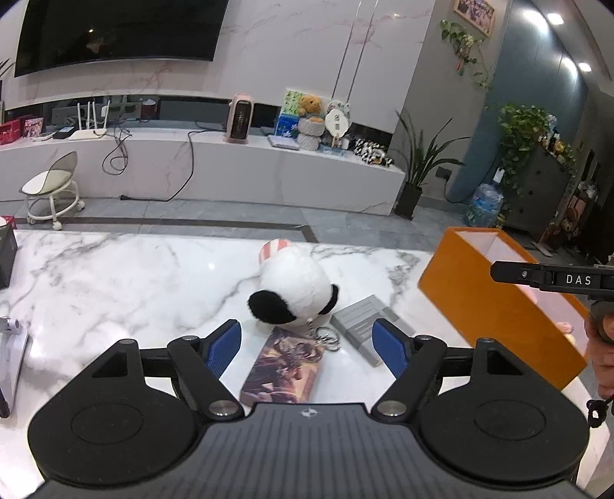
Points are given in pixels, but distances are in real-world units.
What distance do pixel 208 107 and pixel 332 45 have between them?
0.761 metres

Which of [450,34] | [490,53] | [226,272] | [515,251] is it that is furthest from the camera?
[490,53]

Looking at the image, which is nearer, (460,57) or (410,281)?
(410,281)

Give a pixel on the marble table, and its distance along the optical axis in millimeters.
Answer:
(114,276), 305 millimeters

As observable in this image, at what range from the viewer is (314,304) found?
0.979ft

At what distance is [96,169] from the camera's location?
1045mm

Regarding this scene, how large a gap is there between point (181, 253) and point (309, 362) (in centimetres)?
23.8

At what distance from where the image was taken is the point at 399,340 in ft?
0.356

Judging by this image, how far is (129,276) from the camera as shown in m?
0.312

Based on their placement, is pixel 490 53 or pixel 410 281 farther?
pixel 490 53

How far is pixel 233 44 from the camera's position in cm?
112.9

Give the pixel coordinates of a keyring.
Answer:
(326, 338)

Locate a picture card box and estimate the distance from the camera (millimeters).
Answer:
(284, 364), 252 millimeters

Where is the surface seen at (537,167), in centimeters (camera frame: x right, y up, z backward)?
(207.4, 80.6, -187.7)

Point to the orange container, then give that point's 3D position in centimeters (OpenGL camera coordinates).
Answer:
(491, 311), at (25.3, -7.6, -33.4)

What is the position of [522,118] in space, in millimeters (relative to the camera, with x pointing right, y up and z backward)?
(1816, 1173, -1701)

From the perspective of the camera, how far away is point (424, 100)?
161.7 cm

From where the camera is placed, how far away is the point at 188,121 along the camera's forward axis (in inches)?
51.81

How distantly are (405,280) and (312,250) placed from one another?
0.164 metres

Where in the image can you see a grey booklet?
[368,326]

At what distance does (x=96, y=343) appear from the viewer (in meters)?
0.225

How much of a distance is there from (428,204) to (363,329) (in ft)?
6.973
